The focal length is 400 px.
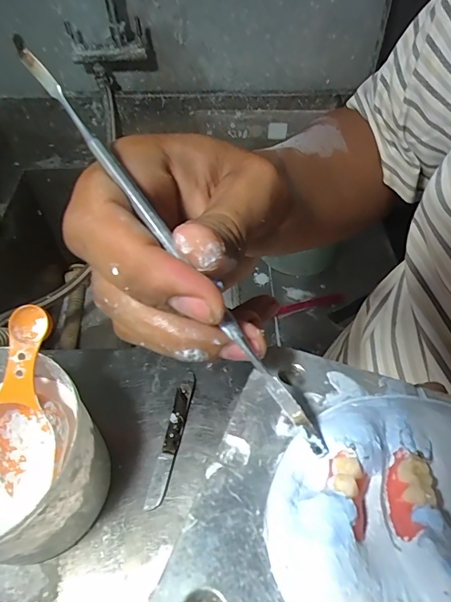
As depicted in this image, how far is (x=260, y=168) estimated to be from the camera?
0.510ft

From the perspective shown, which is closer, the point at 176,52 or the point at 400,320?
the point at 400,320

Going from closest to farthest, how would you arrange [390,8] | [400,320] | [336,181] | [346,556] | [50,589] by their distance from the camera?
1. [346,556]
2. [400,320]
3. [336,181]
4. [50,589]
5. [390,8]

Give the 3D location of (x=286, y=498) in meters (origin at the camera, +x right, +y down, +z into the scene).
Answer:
(0.018, 0.057, 0.118)

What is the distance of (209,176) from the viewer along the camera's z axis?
163 mm

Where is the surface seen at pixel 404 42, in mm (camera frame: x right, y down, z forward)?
(137, -198, 310)

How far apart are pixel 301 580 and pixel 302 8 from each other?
0.816 metres

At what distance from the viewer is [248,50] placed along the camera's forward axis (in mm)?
727

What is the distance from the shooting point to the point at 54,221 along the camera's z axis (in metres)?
0.875

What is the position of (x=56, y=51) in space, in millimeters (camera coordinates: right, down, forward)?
(-302, -447, 725)

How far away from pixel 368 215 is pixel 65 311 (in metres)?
0.755

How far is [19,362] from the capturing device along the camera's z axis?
35.2 cm

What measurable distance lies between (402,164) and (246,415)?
0.926 feet

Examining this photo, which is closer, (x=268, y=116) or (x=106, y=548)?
(x=106, y=548)

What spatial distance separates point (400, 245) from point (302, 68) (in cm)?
38.0

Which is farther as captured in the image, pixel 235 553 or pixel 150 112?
pixel 150 112

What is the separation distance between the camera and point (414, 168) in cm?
33.4

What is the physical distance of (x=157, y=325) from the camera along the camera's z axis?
0.422ft

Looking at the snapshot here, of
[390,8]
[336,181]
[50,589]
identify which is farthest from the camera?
[390,8]

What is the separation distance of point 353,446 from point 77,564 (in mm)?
390

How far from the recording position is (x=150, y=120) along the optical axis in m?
0.773

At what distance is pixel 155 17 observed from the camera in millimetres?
711

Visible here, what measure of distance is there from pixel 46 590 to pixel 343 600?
403 millimetres
